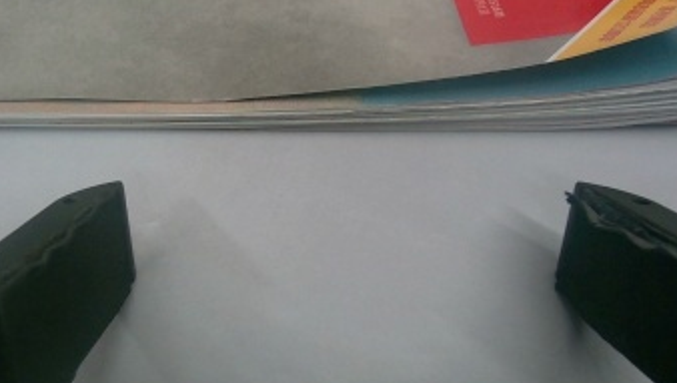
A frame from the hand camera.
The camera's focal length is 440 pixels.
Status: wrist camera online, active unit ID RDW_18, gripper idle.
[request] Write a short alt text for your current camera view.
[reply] Open dark gripper fingers facing the edge of a magazine on a pale surface.
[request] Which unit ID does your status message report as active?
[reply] RDW_18
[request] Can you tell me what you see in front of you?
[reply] I see the edge of what looks like a magazine with a grey cover and red and yellow patches, lying on a plain pale surface beyond my two dark gripper fingers.
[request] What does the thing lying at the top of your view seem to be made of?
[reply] Sheets of paper.
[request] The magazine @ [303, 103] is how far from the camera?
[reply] 10.8 cm
